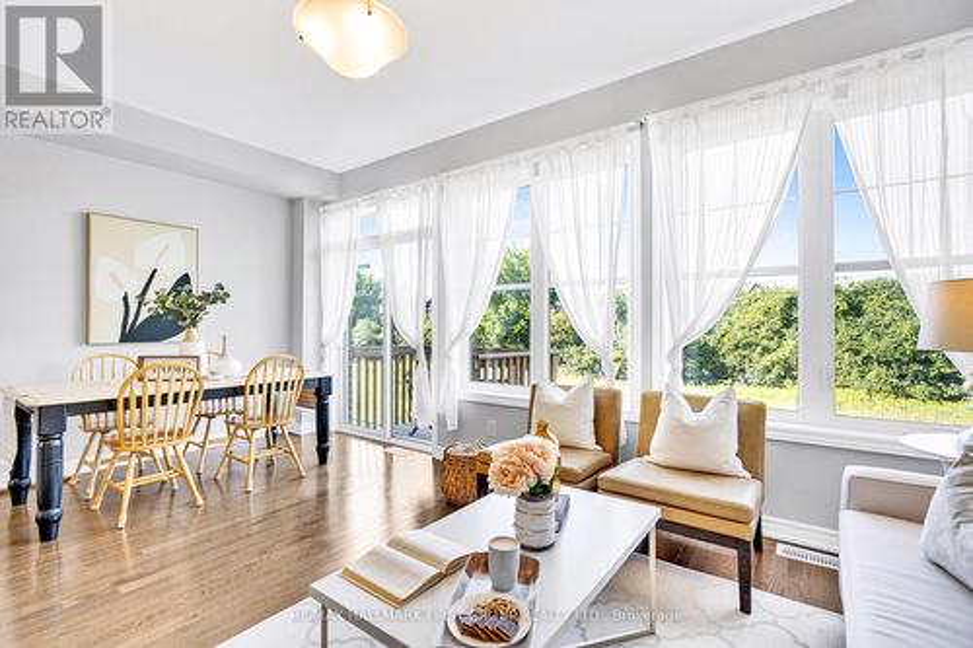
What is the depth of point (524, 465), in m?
1.55
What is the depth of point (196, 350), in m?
3.54
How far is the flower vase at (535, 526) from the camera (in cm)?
163.4
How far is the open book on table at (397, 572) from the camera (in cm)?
144.8
